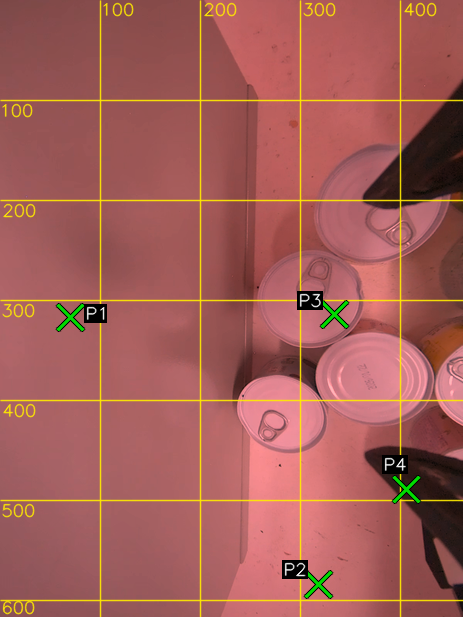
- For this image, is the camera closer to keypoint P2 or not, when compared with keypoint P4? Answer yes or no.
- no
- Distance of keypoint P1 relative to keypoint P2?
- 43 cm
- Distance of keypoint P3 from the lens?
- 20 cm
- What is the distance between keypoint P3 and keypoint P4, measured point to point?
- 14 cm
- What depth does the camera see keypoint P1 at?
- 9 cm
